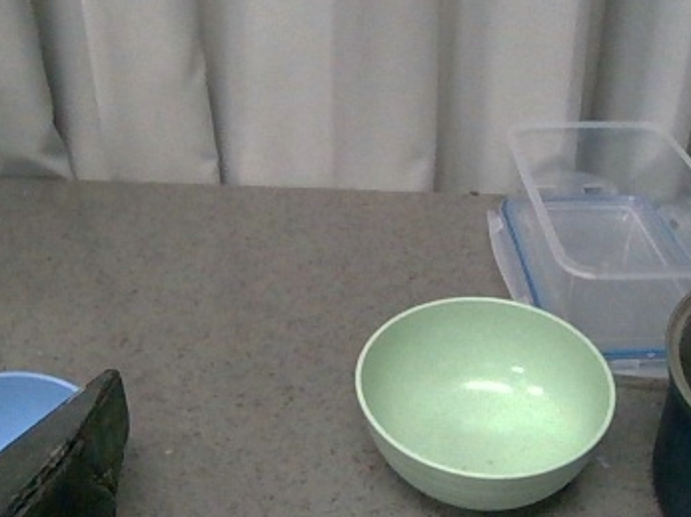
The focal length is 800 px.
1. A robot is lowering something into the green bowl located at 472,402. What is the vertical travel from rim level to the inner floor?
53 mm.
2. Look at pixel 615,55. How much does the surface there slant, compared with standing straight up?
1 deg.
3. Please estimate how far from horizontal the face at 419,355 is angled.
63 deg.
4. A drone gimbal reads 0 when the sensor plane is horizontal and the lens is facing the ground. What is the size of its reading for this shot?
57 deg.
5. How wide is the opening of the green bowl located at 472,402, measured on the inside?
126 mm.
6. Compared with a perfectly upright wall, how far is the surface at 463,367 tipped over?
30 deg.
